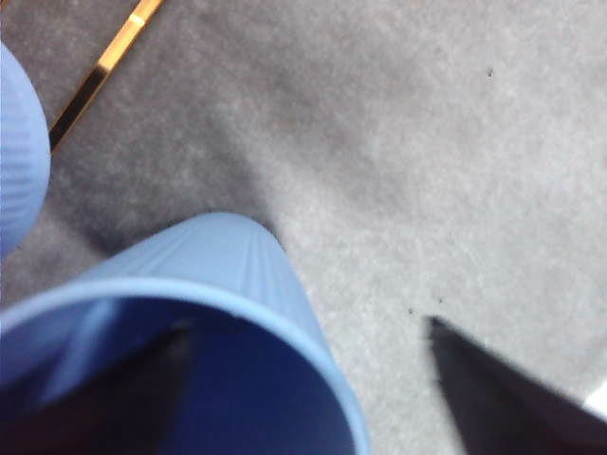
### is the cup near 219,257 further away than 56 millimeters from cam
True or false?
true

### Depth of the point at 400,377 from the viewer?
~204 millimeters

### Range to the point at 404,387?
~205 millimeters

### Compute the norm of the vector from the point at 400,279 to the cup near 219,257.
~114 millimeters

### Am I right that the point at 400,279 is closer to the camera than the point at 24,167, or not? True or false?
false

